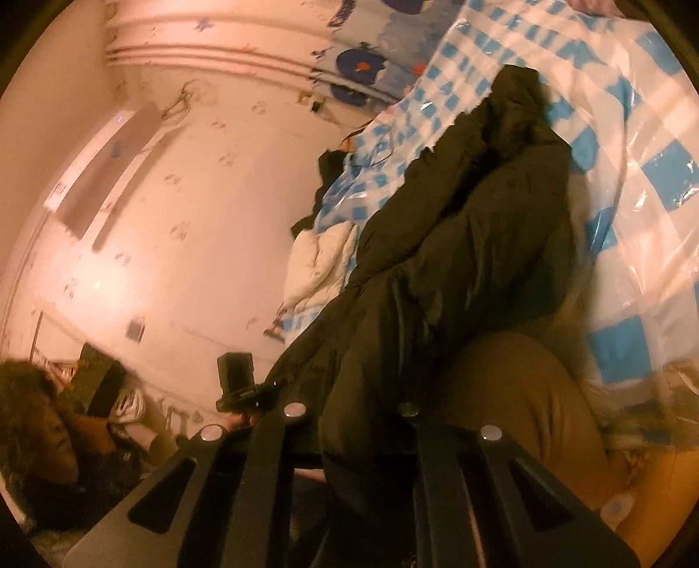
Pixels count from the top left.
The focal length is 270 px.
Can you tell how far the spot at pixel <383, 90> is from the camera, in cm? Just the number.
99.6
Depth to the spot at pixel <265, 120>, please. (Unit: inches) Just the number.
56.2
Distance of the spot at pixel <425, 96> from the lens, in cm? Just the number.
72.9
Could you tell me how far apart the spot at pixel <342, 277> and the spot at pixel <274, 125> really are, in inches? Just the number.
49.5
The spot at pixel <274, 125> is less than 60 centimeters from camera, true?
no
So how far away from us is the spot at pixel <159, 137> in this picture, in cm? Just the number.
115.4
